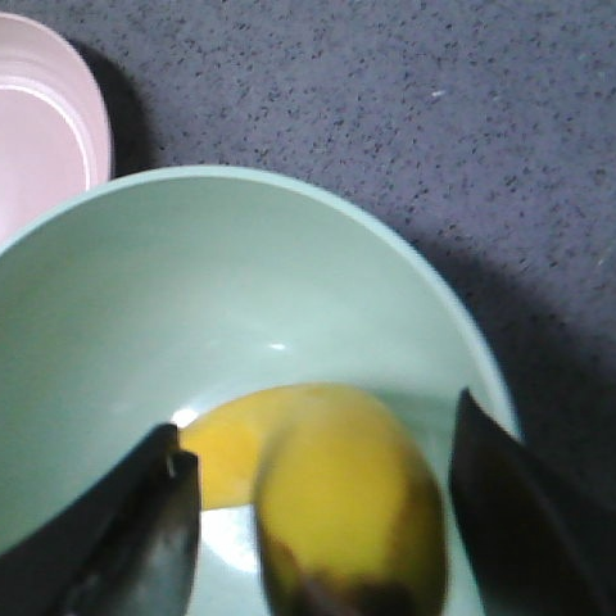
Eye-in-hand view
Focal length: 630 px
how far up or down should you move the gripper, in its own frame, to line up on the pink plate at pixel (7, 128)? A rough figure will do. up: 35mm
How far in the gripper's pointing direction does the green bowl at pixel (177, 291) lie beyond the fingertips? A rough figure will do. 127mm
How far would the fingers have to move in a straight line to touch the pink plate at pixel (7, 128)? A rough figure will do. 293mm
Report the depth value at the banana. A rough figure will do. 114mm
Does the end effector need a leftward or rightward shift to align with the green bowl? left
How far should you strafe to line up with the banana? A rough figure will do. right: 3mm
